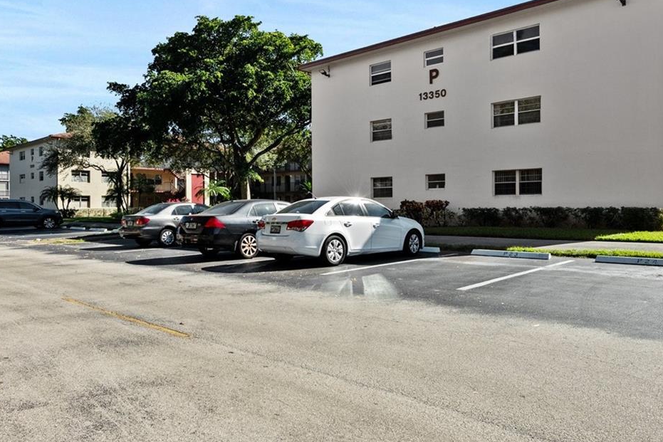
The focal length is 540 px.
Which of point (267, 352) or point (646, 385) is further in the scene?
point (267, 352)

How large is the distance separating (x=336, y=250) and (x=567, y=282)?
15.3 ft

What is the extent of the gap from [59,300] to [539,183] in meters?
19.0

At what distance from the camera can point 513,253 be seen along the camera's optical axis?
1371cm

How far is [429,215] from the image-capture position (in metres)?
24.6

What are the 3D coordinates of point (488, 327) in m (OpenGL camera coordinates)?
(1.79, -1.21, -6.34)

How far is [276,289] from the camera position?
910 cm

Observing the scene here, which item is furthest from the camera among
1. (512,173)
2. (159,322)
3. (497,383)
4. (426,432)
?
(512,173)

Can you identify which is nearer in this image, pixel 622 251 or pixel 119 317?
pixel 119 317

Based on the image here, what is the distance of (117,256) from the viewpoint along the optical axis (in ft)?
49.4

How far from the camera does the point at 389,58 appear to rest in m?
27.0

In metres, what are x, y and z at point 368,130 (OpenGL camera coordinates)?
(1.89, 4.73, -27.80)

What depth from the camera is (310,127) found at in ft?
108

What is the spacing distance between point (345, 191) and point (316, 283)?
19.6 metres

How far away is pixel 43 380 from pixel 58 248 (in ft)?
51.4

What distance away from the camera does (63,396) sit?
4.12 metres

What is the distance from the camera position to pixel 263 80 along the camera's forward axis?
28667 mm

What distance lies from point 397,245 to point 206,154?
26.6 m

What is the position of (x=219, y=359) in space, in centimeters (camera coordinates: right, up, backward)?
(-105, -128, -507)

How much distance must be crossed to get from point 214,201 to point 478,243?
34287 mm

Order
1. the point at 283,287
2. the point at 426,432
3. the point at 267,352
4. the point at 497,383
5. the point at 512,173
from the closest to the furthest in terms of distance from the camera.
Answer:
the point at 426,432, the point at 497,383, the point at 267,352, the point at 283,287, the point at 512,173

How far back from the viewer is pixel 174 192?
57.4 metres

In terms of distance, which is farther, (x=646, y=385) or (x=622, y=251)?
(x=622, y=251)
